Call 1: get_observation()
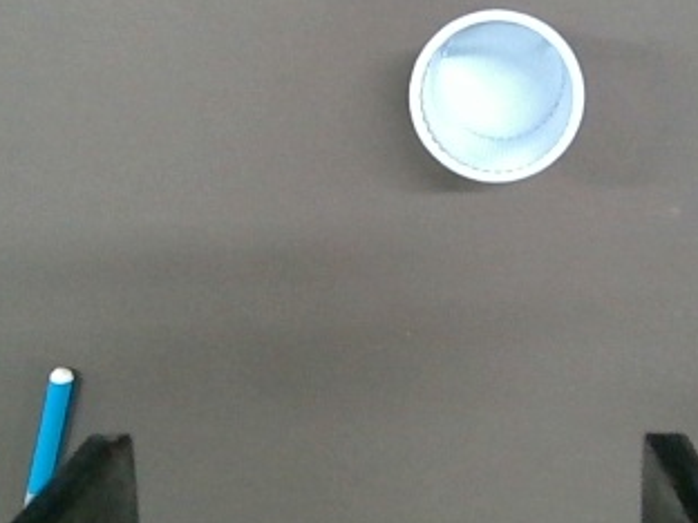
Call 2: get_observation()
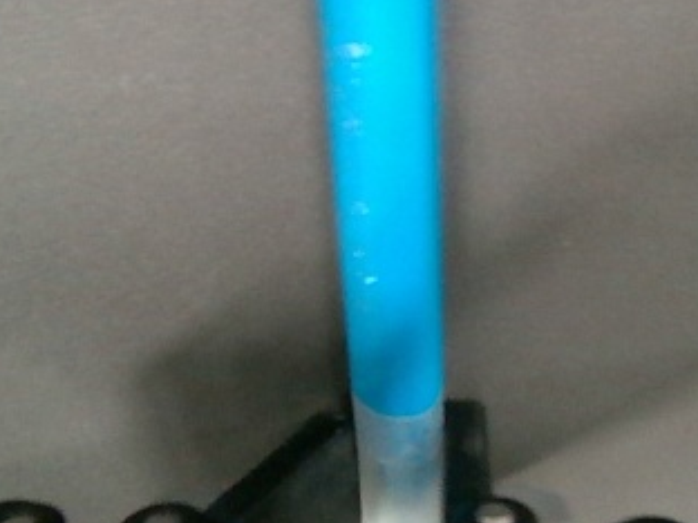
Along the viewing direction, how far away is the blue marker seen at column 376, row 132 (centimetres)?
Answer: Approximately 11.4 cm.
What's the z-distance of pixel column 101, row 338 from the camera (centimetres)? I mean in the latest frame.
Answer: Approximately 14.7 cm.
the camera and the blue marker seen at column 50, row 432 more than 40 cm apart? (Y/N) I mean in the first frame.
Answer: Y.
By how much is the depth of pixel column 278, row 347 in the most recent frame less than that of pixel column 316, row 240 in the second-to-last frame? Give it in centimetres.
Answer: 43.4 cm.
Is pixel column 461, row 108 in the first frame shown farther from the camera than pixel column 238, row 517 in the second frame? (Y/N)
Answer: Y.
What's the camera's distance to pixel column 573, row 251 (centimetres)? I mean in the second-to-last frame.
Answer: Approximately 55.7 cm.
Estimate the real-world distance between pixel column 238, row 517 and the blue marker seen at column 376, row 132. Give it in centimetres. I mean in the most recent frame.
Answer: Approximately 5.6 cm.
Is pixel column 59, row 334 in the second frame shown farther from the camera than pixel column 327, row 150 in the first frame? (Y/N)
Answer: N.
